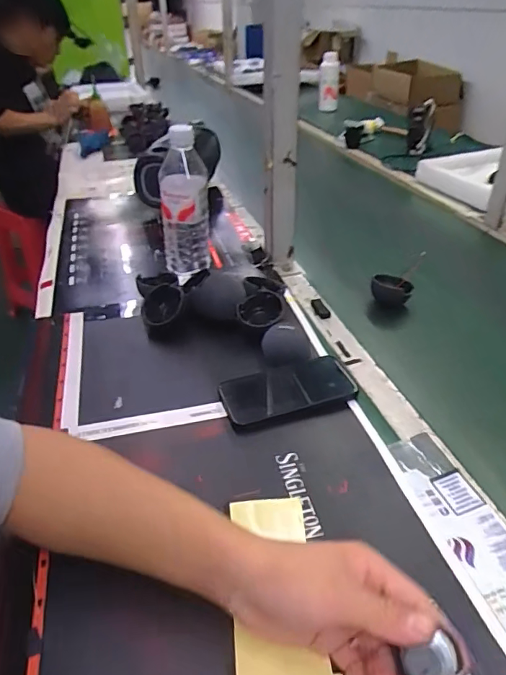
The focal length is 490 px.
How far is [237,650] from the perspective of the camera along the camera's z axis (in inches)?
12.47

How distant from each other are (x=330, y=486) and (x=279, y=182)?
0.422 metres

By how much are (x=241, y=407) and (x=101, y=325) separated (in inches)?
10.58

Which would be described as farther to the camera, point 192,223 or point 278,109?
point 278,109

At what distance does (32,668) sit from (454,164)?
47.28 inches

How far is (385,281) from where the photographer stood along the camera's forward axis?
700mm

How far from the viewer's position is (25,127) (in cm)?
154.4

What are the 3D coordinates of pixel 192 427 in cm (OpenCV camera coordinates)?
(-6.4, 9.5, 51.3)

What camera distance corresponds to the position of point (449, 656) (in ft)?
0.909

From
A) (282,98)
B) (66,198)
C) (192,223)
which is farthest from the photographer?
(66,198)

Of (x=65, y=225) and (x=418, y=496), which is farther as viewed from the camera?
(x=65, y=225)

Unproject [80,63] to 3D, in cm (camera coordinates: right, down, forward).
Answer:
(-66.8, -105.8, 187.9)

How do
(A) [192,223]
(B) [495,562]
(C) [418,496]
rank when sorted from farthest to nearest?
(A) [192,223]
(C) [418,496]
(B) [495,562]

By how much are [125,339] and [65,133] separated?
1252 millimetres

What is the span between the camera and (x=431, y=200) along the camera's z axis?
1101 mm

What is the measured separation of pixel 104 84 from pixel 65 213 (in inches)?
47.02

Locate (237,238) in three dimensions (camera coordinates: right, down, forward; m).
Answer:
(-0.028, -0.180, 0.884)

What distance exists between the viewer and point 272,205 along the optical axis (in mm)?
717

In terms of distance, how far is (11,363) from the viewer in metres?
1.948

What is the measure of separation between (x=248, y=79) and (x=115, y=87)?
0.825 m

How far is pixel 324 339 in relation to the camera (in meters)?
0.626

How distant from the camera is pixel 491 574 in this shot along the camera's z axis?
0.375 m
